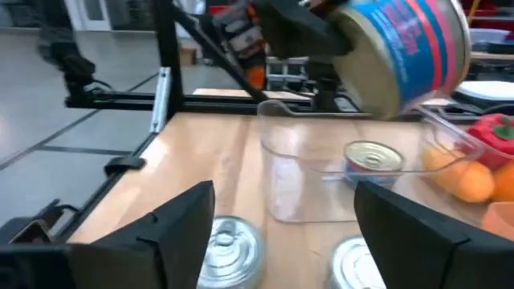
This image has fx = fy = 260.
Question: Is the tin can at (405,63) on the left or right of the gripper as seen in the photo? Answer in a sentence.
Answer: Aligning the TCP with the tin can at (405,63) requires a shift to the right.

Question: How far from the tips of my gripper is the pepper at (491,129)? Tell me briefly.
Answer: The pepper at (491,129) lies roughly 394 mm from the fingertips.

Question: Need the vertical delta between the gripper's pointing axis and the tin can at (405,63) in tool coordinates. Answer in a sentence.
Answer: On the wrist cam picture, the tin can at (405,63) is away from where the fingers aim, vertically, by 48 mm up.

